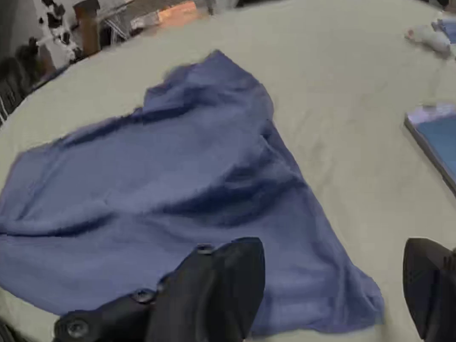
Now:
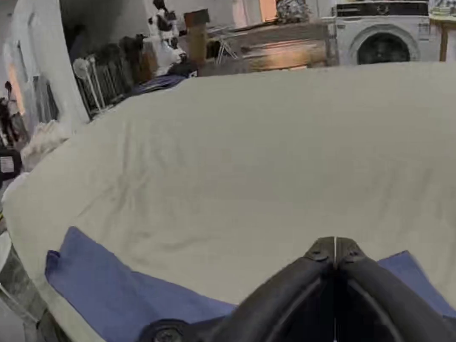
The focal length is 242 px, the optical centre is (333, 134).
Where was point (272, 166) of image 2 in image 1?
[125, 104]
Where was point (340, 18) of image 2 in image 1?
out of view
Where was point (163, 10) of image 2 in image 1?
[52, 6]
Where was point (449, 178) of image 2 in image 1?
[278, 74]
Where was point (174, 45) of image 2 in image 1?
[66, 40]
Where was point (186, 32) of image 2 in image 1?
[78, 25]
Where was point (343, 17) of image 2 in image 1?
out of view
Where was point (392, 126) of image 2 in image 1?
[238, 48]
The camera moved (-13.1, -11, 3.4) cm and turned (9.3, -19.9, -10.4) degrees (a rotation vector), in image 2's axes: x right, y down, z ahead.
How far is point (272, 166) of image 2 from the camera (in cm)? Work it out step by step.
Match in image 1: (125, 104)
Lens distortion: too large to triangulate
Depth ≈ 44.2 cm
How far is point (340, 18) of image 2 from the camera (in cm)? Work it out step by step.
Match in image 1: out of view, so can't triangulate
Depth ≈ 139.6 cm
